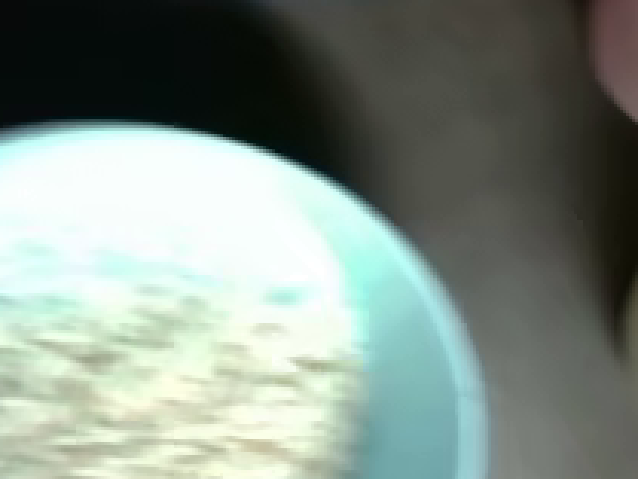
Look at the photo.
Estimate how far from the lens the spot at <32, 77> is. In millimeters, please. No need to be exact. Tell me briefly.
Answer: Looks like 205 mm.
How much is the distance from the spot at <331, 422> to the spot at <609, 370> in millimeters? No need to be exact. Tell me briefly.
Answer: About 70 mm, straight-line.
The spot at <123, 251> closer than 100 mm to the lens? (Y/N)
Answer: N.
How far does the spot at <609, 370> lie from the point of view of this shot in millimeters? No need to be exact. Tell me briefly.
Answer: Estimated at 239 mm.
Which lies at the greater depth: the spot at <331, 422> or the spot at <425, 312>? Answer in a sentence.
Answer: The spot at <331, 422> is the more distant one.
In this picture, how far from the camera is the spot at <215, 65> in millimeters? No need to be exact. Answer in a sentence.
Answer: Its depth is about 208 mm.
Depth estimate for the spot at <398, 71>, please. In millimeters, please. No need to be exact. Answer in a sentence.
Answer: I'd estimate 213 mm.
